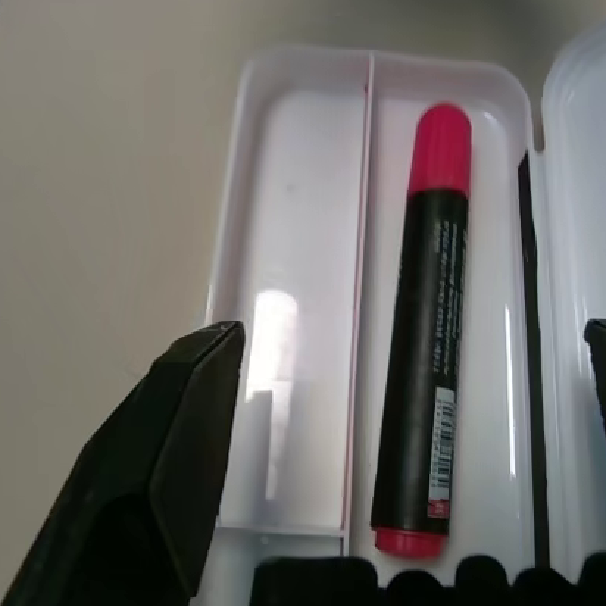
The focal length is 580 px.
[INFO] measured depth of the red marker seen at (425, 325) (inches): 5.8
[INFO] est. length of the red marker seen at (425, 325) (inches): 4.9
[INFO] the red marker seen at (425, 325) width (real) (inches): 0.7
